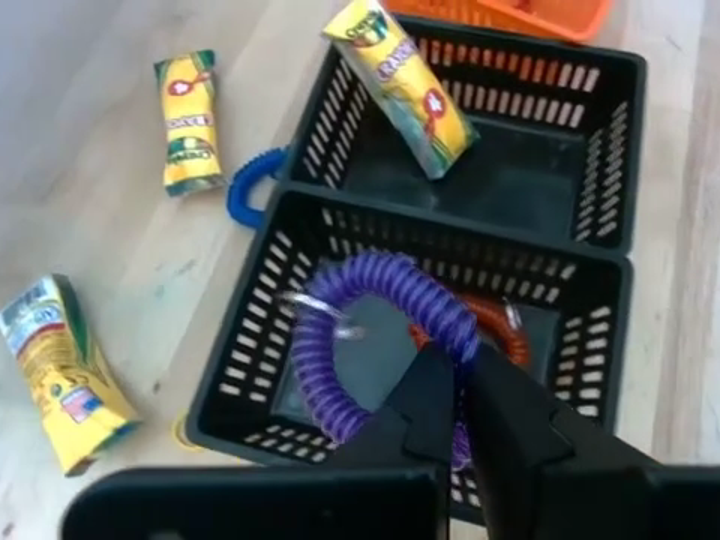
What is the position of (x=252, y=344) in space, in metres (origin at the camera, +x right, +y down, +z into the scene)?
(-0.046, 0.032, 0.215)

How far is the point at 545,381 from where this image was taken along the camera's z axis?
0.222 m

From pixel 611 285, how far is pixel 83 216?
0.280 m

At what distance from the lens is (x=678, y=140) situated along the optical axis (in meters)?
0.267

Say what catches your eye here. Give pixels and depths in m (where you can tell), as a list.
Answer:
- purple coil band (374, 353)
- black basket (249, 353): 0.213 m

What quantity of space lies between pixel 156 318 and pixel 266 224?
0.310 ft

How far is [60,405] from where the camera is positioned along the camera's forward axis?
0.727 feet

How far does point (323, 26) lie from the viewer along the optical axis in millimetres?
325

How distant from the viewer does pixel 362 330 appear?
24.5cm

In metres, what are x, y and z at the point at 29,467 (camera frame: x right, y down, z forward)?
(-0.155, 0.093, 0.243)

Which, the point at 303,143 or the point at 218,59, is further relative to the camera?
the point at 218,59

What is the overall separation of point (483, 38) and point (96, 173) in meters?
0.232

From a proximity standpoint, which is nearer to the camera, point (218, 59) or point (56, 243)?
point (56, 243)

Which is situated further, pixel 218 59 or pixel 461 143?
pixel 218 59

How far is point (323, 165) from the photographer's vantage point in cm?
24.9

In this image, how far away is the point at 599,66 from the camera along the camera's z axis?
23.1cm

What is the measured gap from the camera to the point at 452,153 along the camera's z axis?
0.839 ft
